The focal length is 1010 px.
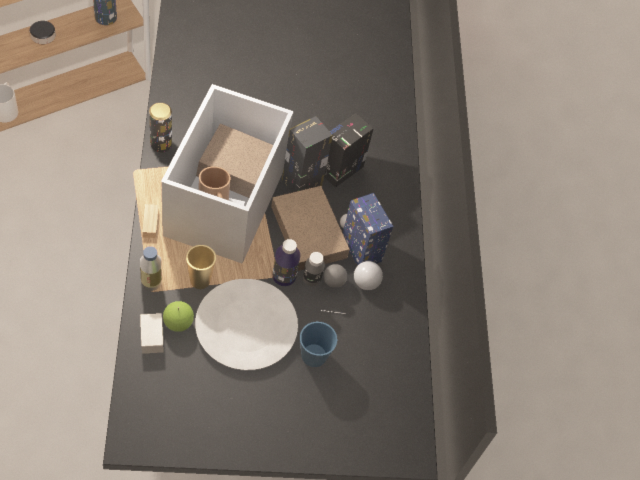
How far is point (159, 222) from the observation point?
2.39m

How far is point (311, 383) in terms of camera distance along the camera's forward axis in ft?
7.27

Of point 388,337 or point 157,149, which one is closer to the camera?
point 388,337

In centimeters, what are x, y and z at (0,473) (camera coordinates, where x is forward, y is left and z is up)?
(296.5, 93.6, -68.4)

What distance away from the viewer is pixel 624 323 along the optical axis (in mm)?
3500

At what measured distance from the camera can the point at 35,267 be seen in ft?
10.96

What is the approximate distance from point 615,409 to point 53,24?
2.31 m

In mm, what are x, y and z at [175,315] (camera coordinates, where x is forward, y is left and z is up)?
(2197, 314, -164)

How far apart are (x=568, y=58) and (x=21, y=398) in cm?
252.5

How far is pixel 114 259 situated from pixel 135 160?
1.372 ft

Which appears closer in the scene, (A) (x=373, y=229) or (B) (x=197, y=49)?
(A) (x=373, y=229)

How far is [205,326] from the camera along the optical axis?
2.25 metres

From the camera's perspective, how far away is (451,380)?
2.18 meters

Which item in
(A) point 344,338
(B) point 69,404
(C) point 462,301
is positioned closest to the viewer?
(C) point 462,301

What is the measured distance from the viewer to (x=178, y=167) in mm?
2259

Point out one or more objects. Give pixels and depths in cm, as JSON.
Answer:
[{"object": "bottle", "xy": [151, 269], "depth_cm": 221.3}, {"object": "box", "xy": [367, 229], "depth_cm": 226.2}]

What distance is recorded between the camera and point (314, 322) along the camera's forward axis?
2.20 m

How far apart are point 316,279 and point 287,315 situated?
0.362 feet
